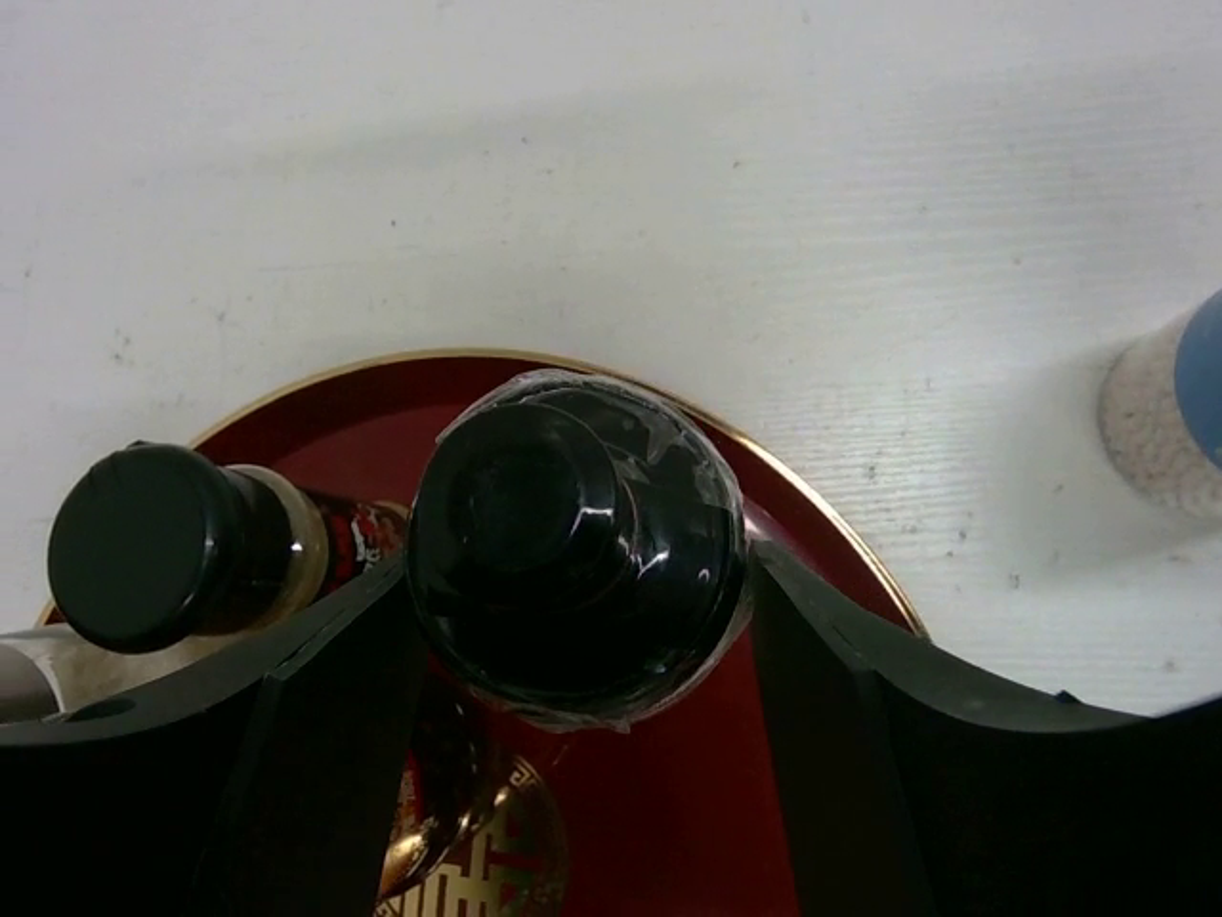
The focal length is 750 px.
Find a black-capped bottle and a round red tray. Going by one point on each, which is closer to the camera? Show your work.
Black-capped bottle: at (575, 554), depth ≈ 10.6 cm
Round red tray: at (669, 807), depth ≈ 21.8 cm
Comparison: 10.6 < 21.8
Closer to the camera: black-capped bottle
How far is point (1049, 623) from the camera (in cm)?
21.2
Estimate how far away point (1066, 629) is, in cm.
21.1
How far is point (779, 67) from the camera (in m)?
0.254
